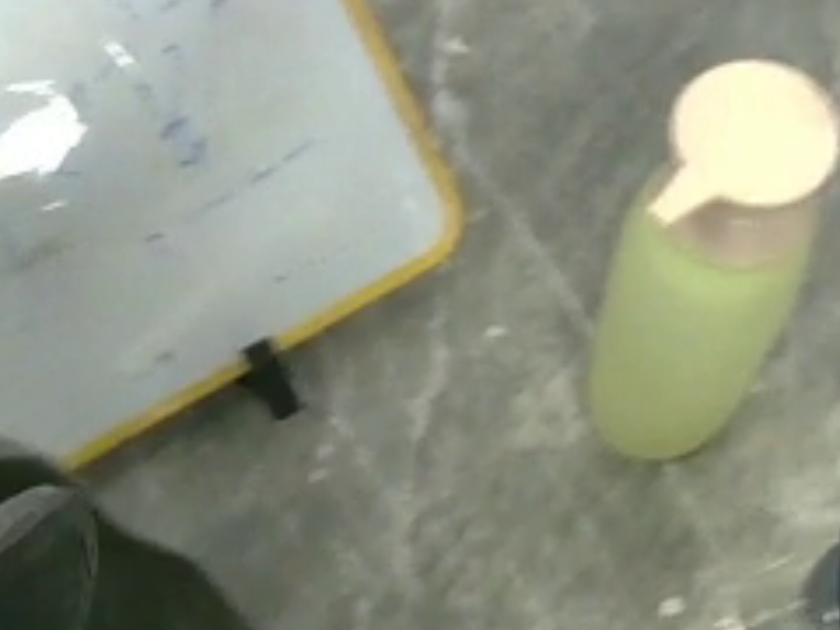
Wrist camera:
Query: the yellow-green bottle how wide
Answer in centimeters.
Result: 5.7
